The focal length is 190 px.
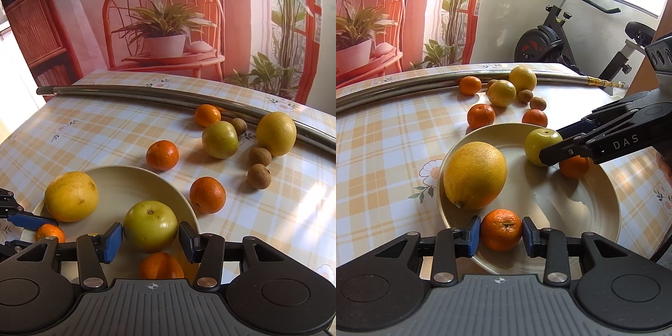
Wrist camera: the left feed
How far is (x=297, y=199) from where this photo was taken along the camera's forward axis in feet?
0.624

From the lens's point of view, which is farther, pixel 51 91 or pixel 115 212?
pixel 51 91

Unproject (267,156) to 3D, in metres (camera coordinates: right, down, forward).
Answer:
(0.120, -0.015, 0.211)

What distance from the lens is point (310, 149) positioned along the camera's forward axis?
0.236 m

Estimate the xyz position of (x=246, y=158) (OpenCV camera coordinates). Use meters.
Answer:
(0.104, -0.015, 0.240)

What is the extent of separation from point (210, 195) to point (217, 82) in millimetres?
320

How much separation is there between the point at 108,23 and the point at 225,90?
0.453 meters

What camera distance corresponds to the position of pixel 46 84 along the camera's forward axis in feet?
1.936

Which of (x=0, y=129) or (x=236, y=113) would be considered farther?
(x=0, y=129)

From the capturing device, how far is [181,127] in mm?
294

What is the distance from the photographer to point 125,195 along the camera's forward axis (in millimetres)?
212

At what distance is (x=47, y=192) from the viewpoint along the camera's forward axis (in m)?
0.169

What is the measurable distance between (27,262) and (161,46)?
0.688m

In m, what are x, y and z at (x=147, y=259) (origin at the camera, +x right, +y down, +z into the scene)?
(-0.015, 0.068, 0.133)

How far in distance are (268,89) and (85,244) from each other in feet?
2.912

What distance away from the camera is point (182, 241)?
0.412ft

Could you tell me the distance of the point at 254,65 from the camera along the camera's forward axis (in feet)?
2.111

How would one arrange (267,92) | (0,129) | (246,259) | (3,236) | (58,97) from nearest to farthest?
(246,259) → (3,236) → (58,97) → (267,92) → (0,129)

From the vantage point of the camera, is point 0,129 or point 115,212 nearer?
point 115,212

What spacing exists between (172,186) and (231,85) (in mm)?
314

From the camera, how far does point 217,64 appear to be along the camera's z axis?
2.097 feet

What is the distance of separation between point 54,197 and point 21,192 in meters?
0.148

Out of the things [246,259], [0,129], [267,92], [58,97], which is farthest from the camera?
[0,129]
